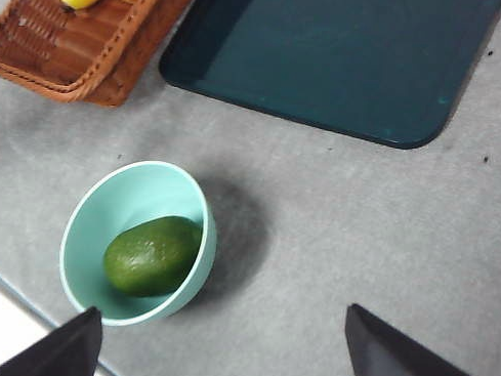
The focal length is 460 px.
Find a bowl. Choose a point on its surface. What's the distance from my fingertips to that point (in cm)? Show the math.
Where the fingertips would meet: at (226, 320), depth ~ 12.3 cm
Bowl: at (108, 211), depth ~ 36.7 cm
Ahead = object depth - fingertip depth = 36.7 - 12.3 = 24.4 cm
Right of the fingertips ~ -9.2 cm
Down from the fingertips ~ -2.8 cm
Total distance = sqrt(ahead**2 + right**2 + down**2) = sqrt(24.4**2 + (-9.2)**2 + (-2.8)**2) = 26.2 cm
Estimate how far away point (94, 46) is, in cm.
50.0
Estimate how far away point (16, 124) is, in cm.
51.4
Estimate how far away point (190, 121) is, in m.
0.417
